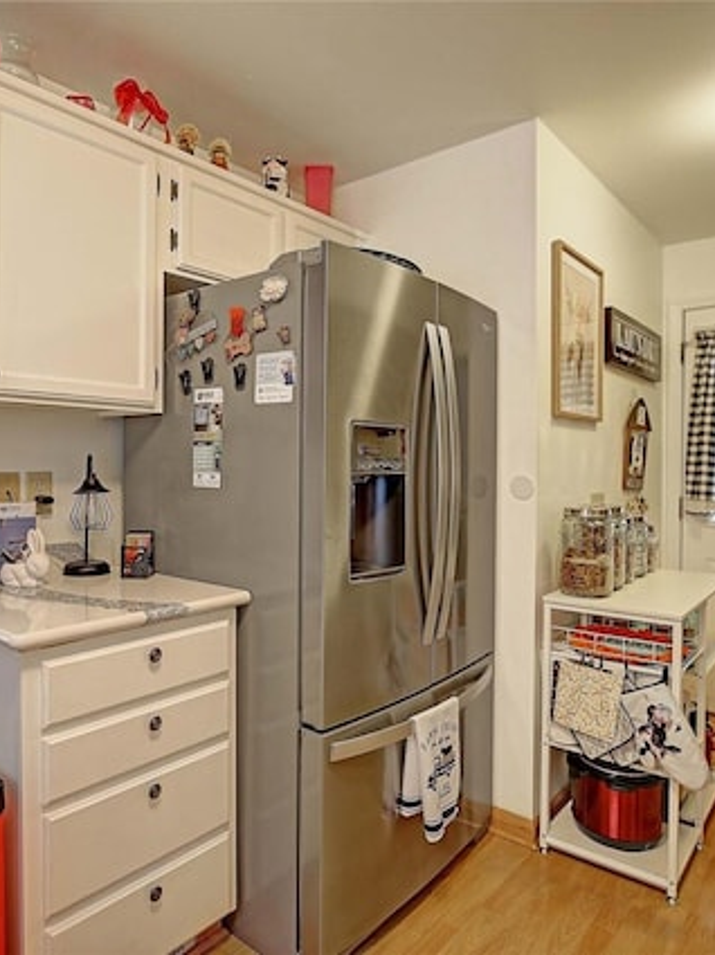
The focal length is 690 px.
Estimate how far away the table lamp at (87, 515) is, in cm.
213.1
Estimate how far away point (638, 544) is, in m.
2.697
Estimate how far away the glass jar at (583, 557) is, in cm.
236.9
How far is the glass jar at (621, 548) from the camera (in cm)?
249.4
